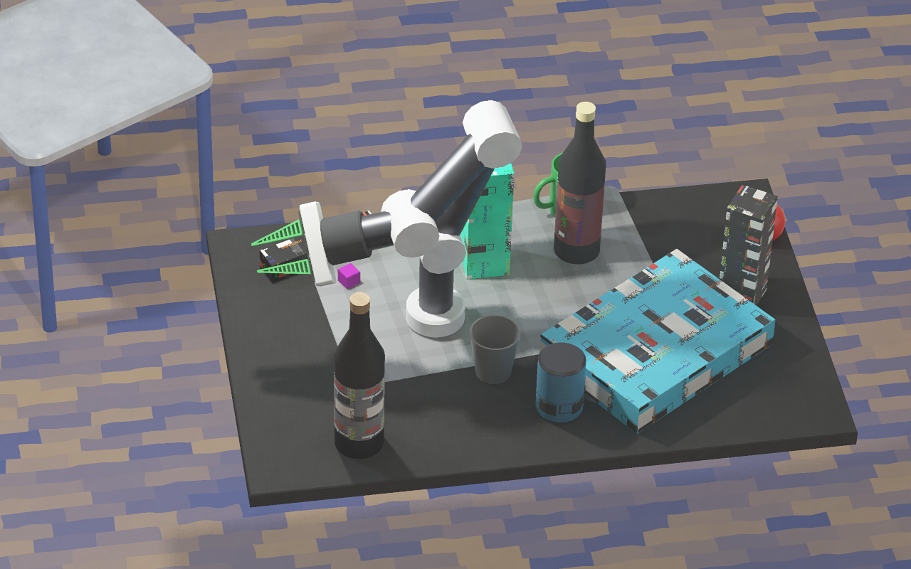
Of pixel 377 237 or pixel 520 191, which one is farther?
pixel 520 191

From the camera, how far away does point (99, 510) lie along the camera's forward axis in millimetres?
6185

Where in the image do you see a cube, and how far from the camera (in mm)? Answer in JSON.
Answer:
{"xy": [349, 276], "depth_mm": 5340}

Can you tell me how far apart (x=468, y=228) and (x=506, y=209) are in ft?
0.226

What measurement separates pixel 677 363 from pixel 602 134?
1.892m

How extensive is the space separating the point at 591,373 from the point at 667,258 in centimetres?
29.5

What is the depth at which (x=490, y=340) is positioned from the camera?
5.220 m

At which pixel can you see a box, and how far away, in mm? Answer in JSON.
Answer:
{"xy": [662, 338], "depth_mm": 5210}

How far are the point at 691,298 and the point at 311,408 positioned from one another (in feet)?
2.082

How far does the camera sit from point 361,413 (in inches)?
197.42

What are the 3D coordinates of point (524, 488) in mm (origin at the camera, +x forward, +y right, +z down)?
(6251, 131, 385)

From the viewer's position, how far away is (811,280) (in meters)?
6.692

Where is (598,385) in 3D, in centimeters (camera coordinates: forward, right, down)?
(515.4, 22.1, 15.6)

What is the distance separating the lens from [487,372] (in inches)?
204.11

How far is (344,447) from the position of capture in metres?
5.075

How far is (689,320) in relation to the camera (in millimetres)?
5242

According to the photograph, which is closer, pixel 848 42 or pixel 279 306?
pixel 279 306

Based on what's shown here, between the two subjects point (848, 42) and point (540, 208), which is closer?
point (540, 208)

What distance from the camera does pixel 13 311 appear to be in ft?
21.562
